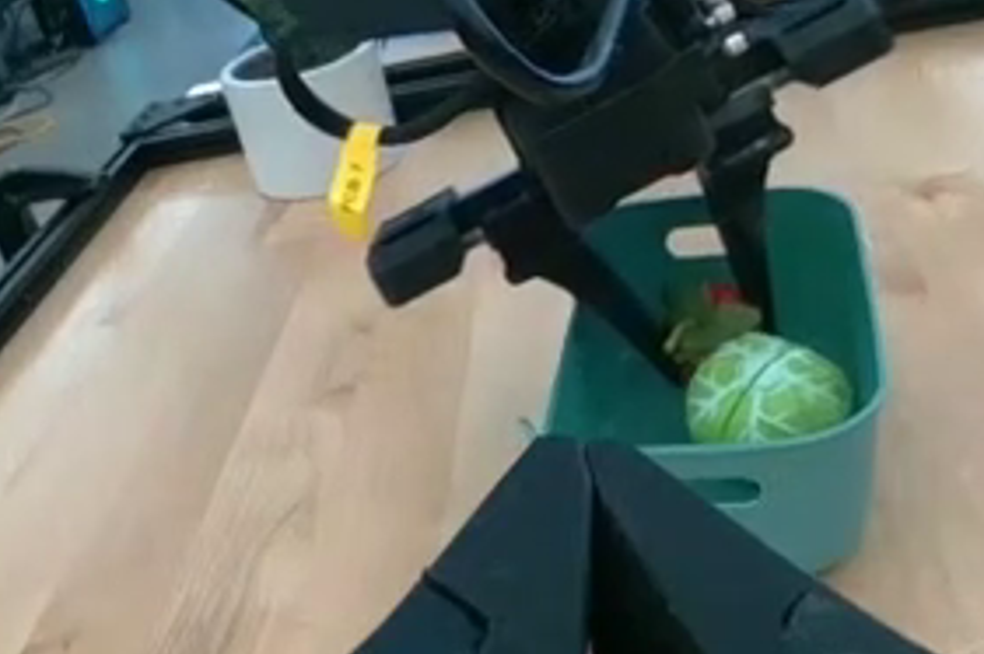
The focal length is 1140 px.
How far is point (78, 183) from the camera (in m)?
0.717
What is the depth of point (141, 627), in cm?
37.5
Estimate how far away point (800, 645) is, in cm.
6.6
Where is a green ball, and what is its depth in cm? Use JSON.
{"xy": [772, 393], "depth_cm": 34.4}
